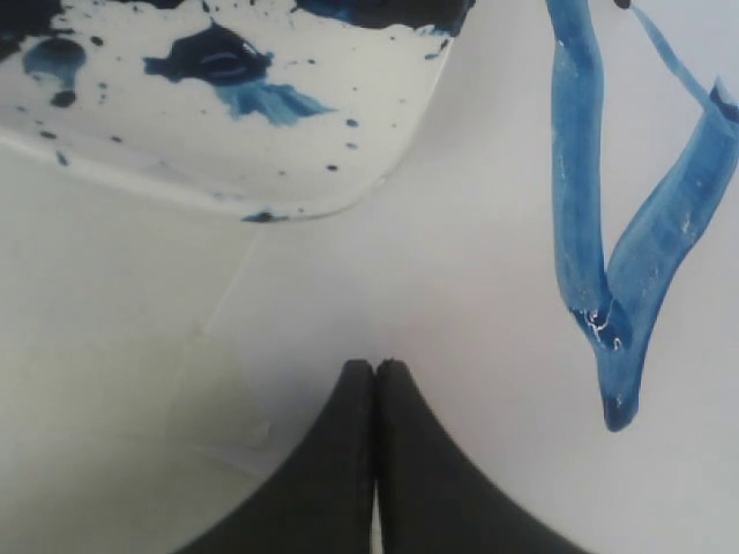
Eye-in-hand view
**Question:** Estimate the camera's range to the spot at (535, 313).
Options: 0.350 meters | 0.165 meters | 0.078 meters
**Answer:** 0.165 meters

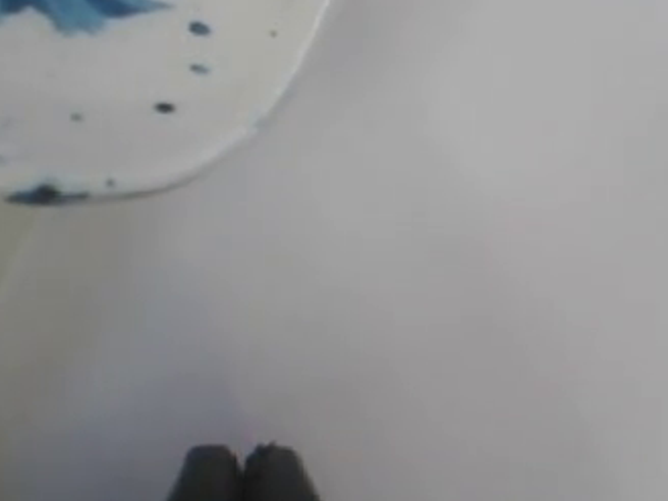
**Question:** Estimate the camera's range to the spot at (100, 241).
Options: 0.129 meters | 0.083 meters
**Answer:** 0.129 meters

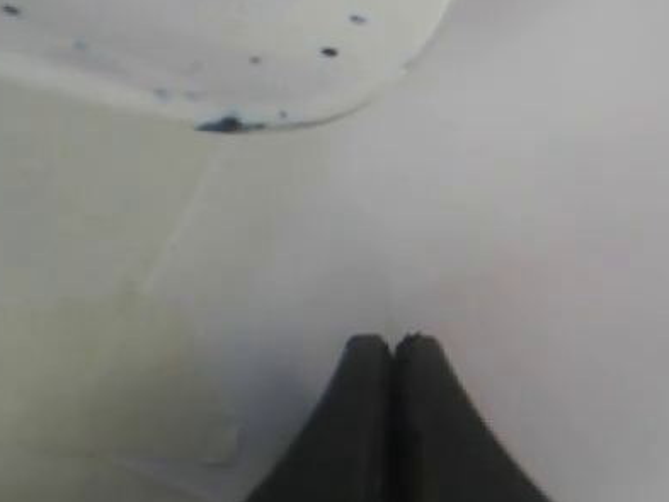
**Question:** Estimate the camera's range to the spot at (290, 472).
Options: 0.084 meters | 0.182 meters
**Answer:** 0.084 meters

